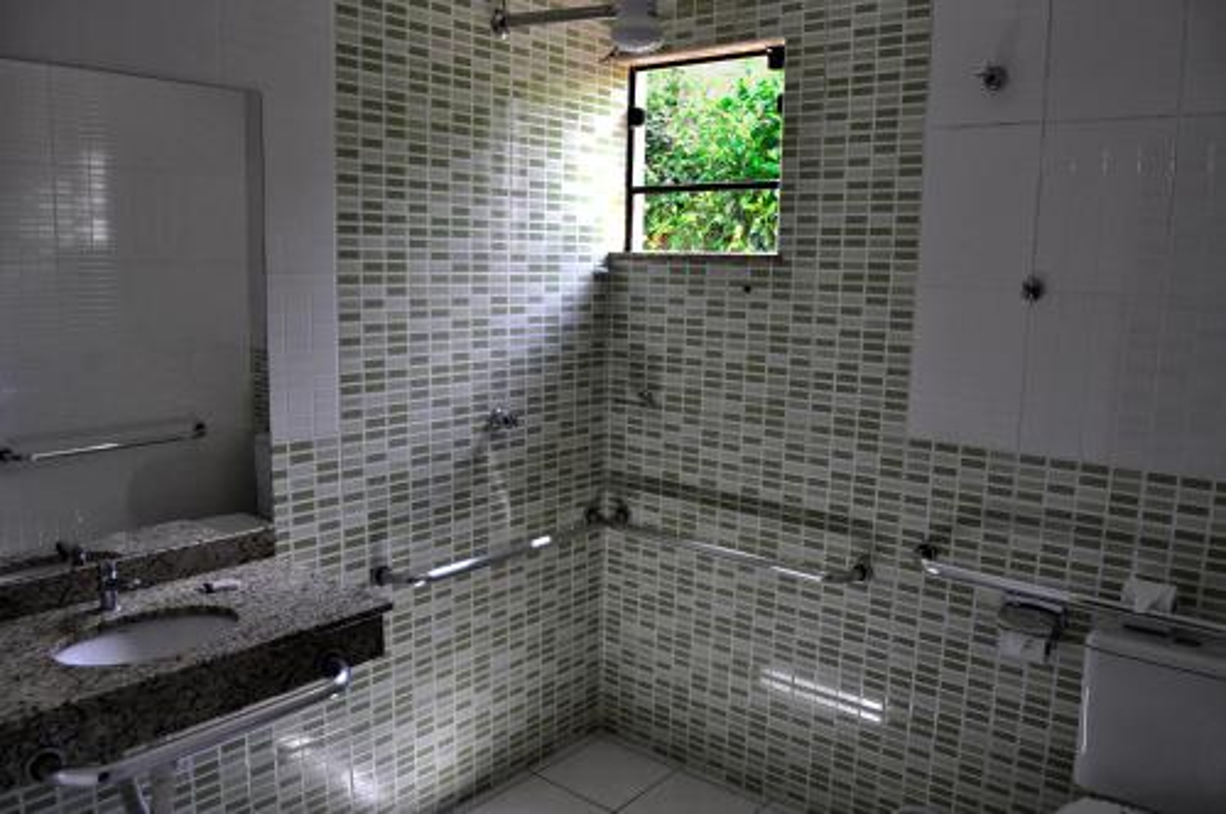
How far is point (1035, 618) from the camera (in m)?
2.39
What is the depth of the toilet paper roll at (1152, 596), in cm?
221.3
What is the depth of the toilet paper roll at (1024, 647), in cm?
235.9
